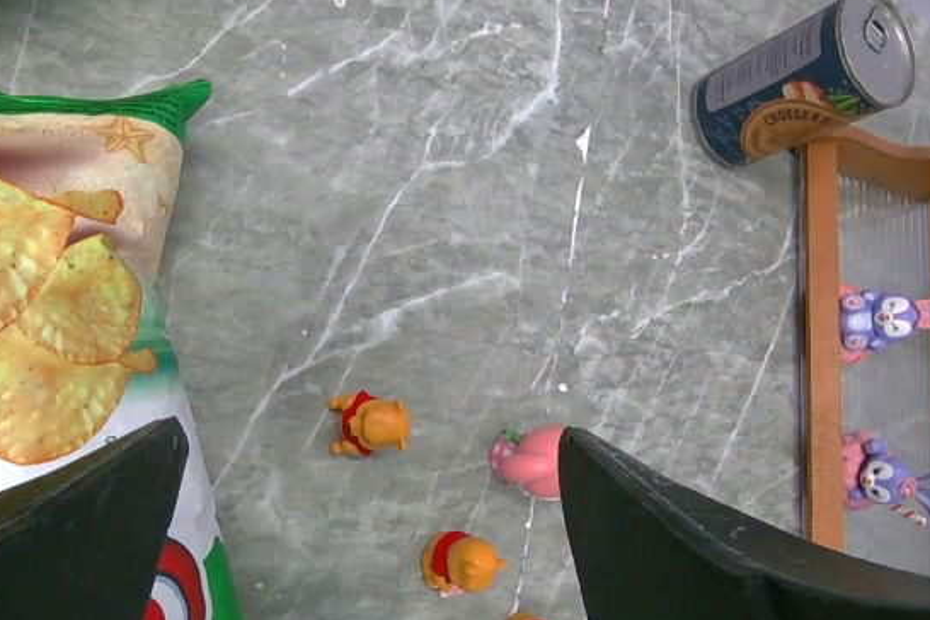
Query: If you want to line up with the round can, is it a left or a right move?
A) left
B) right
Result: B)
Query: Is the target, the pink toy at [523, 460], left or right of where the fingers are?
A) right
B) left
Result: A)
Query: Relative to the hand, does the green chip bag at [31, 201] fall on the left or right?
A) right
B) left
Result: B)
Query: How far forward must the end effector still travel before its fingertips come level with the round can?
A) 30 centimetres
B) 15 centimetres
C) 57 centimetres
D) 8 centimetres
Result: A)
